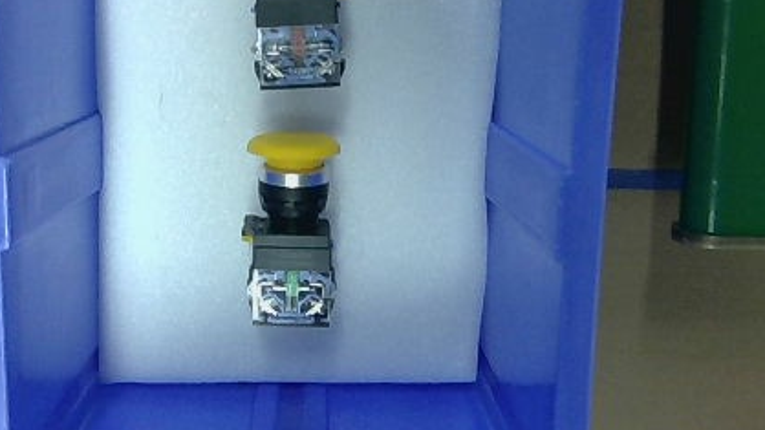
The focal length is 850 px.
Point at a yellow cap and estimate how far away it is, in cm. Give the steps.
Location: (291, 152)
Edge pixels: (251, 151), (337, 151)
Size in the image = 337 − 251 = 86 px
True size ≈ 3.5 cm
Distance from the camera = focal length × true size / size in the image = 850 × 3.5 / 86 = 34.6 cm
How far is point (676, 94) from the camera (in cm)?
39.6
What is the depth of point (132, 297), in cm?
37.7
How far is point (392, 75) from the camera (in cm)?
36.4
